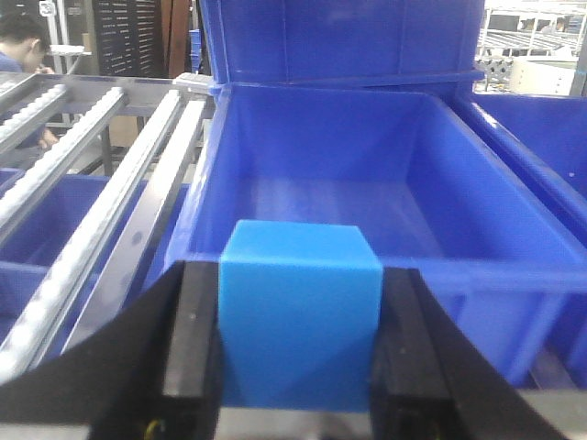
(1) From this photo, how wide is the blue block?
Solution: 3.4 centimeters
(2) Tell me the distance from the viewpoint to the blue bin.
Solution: 77.6 centimeters
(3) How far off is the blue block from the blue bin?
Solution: 69.4 centimeters
